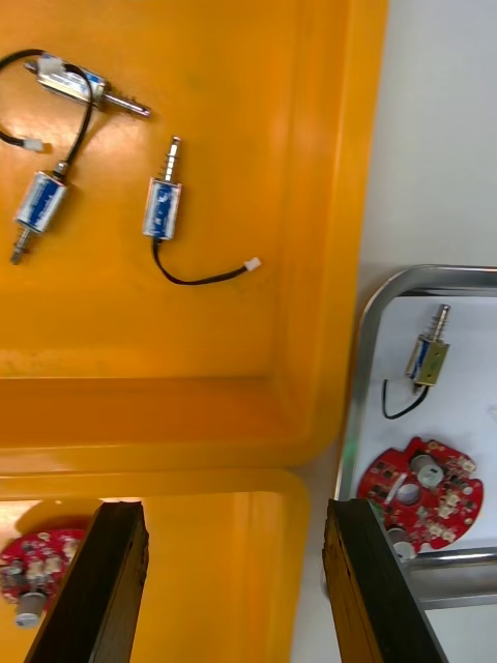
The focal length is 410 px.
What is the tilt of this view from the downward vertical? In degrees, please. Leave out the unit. 19
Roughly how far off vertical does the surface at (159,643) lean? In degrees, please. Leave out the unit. 89
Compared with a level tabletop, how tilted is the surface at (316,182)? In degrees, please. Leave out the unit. 88
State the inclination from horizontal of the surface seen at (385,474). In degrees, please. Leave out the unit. 12
